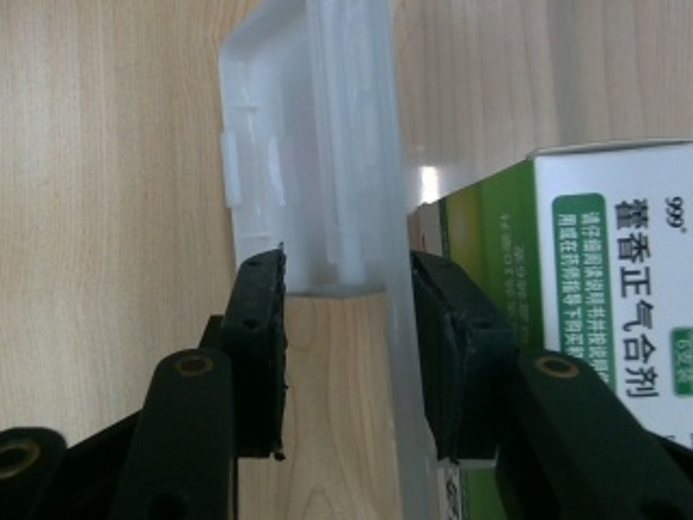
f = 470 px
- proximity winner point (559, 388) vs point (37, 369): point (559, 388)
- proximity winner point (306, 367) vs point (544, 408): point (544, 408)
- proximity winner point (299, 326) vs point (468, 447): point (468, 447)
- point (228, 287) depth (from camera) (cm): 17
